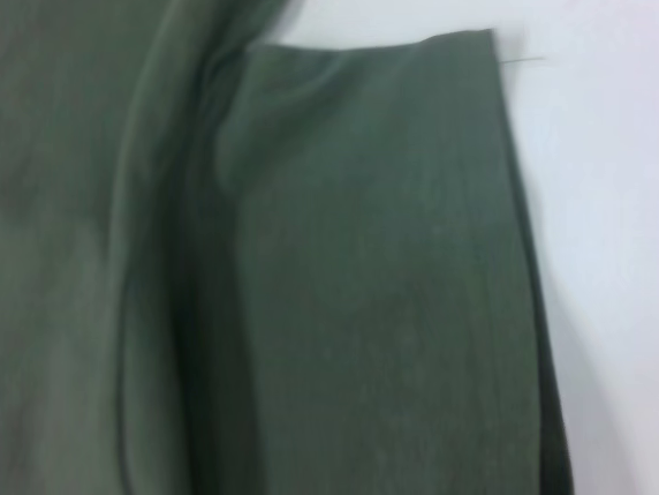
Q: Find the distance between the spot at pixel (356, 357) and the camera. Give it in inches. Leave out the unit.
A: 8.6
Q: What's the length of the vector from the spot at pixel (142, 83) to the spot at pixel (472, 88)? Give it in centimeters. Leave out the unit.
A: 11.6
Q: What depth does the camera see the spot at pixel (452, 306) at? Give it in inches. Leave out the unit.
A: 8.5
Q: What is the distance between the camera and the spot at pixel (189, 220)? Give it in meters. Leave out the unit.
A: 0.241
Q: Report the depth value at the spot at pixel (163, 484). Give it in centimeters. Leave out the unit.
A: 21.8
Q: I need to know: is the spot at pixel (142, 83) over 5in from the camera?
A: yes
